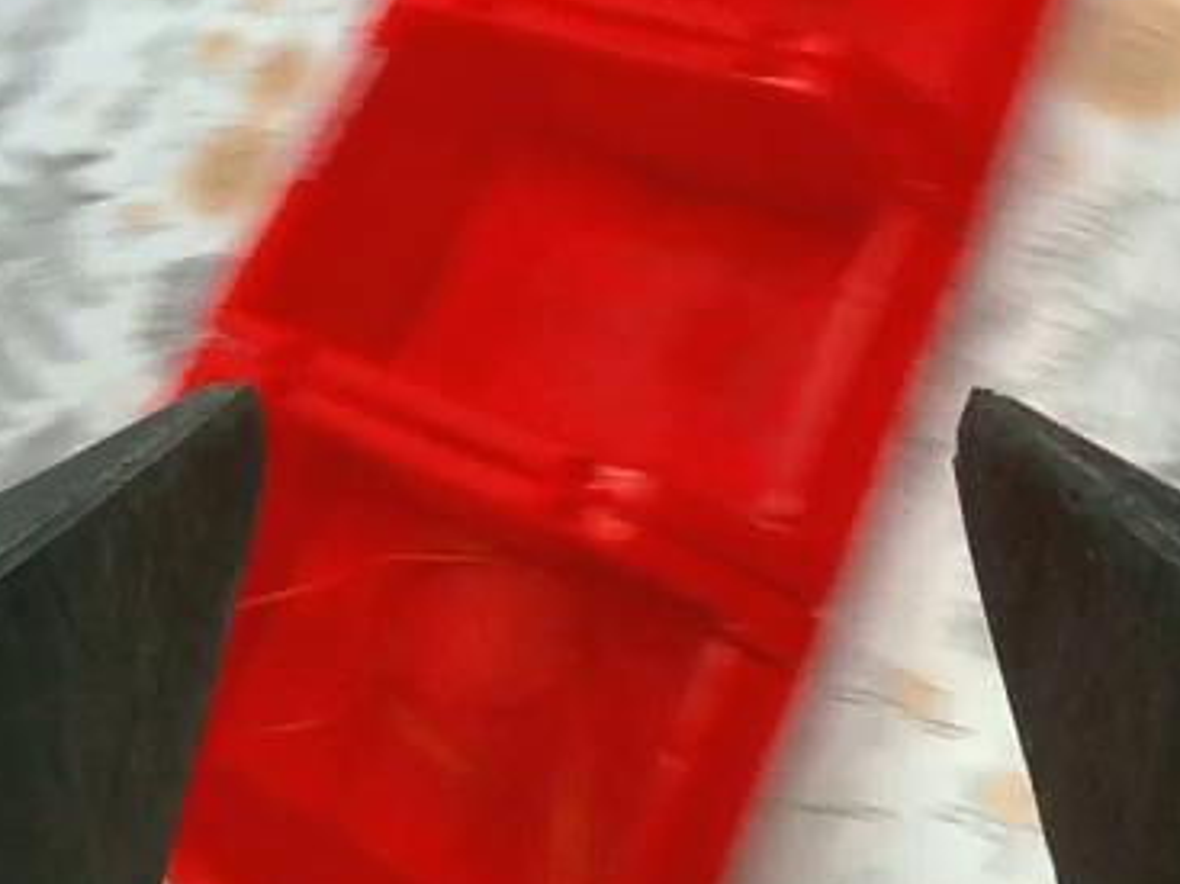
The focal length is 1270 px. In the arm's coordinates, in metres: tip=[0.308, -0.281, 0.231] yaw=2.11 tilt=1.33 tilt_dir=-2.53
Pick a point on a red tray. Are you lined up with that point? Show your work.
Red tray: pixel (680, 294)
Where the gripper would land if lowered straight down: (852, 666)
Gap right in the picture ≈ -0.045 m
Gap up in the picture ≈ 0.112 m
Picture right, in the arm's axes = (cos(yaw), sin(yaw)) = (cos(2.11), sin(2.11)) = (-0.513, 0.858)
Picture up, in the arm's axes = (-sin(yaw), cos(yaw)) = (-0.858, -0.513)
Move = gap right * picture right + gap up * picture up = -0.045 * (-0.513, 0.858) + 0.112 * (-0.858, -0.513) = (-0.073, -0.096) m
Goal = tip + move = (0.308, -0.281) + (-0.073, -0.096) = (0.235, -0.377) m
Distance to move = sqrt((-0.073)^2 + (-0.096)^2) = 0.121 m
Lined up (within 0.02 m)? 0.121 >= 0.02, so no
